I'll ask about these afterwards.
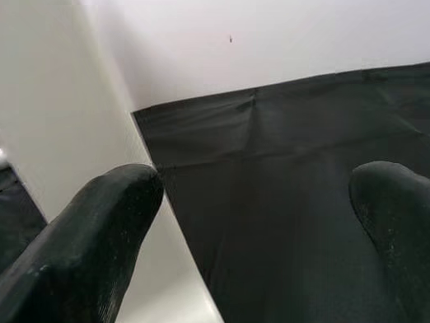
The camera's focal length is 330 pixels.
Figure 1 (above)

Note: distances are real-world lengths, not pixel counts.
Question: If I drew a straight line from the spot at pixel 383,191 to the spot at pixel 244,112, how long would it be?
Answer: 48.6 cm

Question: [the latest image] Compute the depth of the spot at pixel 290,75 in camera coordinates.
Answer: 63.4 cm

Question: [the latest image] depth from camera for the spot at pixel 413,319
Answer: 7.0 cm

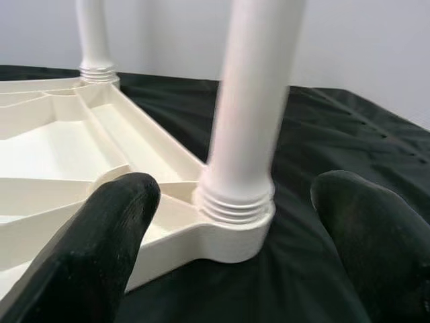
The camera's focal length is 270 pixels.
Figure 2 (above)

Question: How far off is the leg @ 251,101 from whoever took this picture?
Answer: 14.1 cm

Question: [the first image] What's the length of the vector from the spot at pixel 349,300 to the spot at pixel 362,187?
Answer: 12.2 cm

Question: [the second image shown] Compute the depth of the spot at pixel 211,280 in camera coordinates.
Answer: 17.3 cm

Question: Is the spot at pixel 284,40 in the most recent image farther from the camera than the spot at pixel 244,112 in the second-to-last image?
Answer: no

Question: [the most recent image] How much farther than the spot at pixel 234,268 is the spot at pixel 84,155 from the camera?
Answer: 10.0 cm

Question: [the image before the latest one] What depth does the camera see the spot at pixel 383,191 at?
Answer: 8.4 cm

